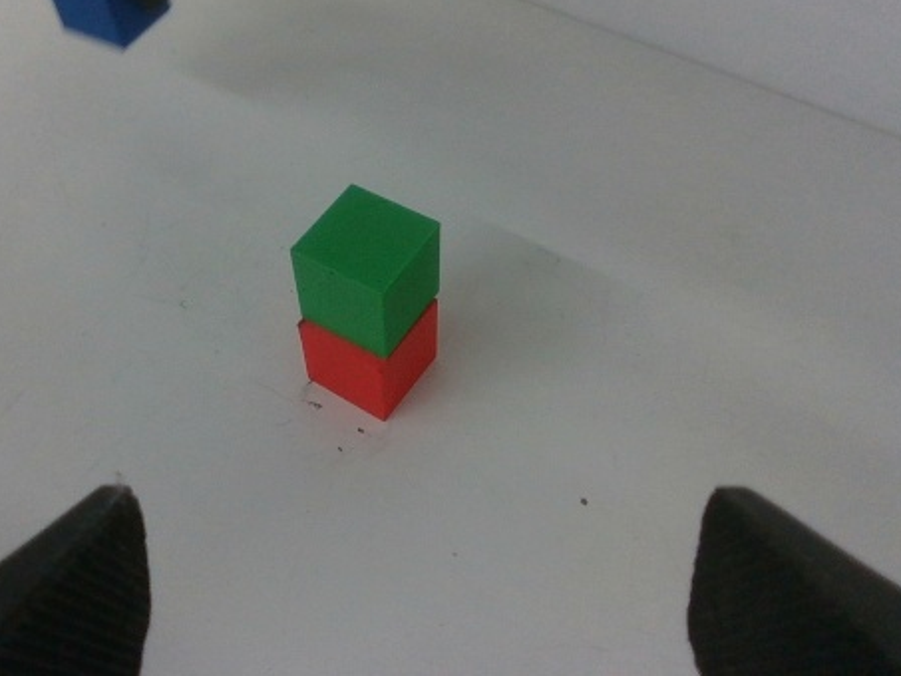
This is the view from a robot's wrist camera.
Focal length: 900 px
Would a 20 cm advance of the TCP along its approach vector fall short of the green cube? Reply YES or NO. YES
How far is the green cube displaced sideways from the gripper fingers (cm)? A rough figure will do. 1 to the left
